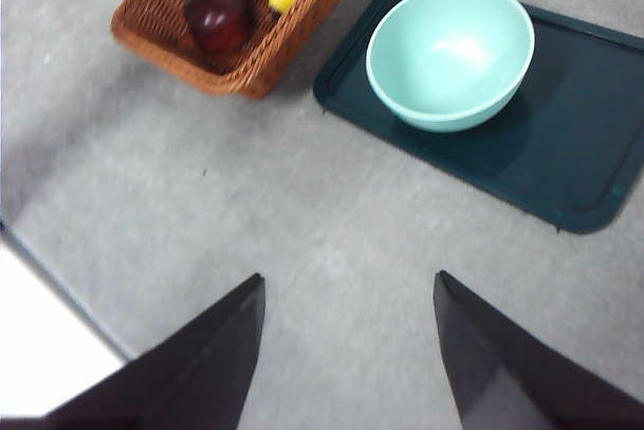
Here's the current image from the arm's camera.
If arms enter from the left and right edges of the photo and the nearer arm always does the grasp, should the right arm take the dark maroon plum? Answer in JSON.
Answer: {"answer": "no"}
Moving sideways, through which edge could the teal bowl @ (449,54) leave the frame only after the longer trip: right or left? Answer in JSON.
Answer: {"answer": "left"}
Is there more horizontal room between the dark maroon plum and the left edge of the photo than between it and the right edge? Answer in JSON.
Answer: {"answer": "no"}
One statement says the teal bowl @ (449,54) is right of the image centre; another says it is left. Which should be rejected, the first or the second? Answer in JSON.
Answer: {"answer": "the second"}
